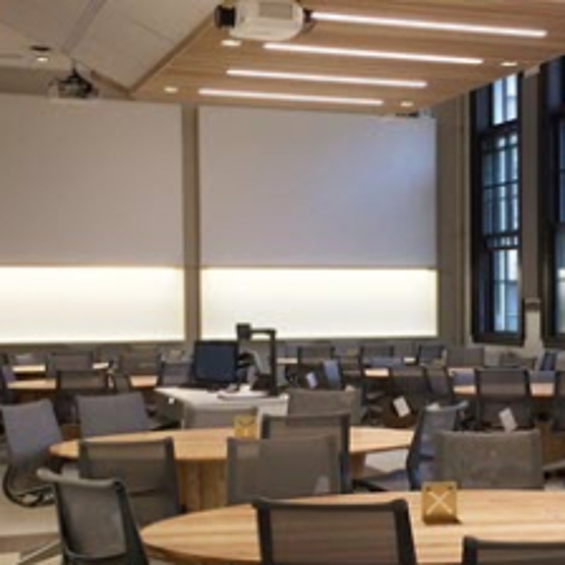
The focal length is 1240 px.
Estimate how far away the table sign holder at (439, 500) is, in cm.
427.3
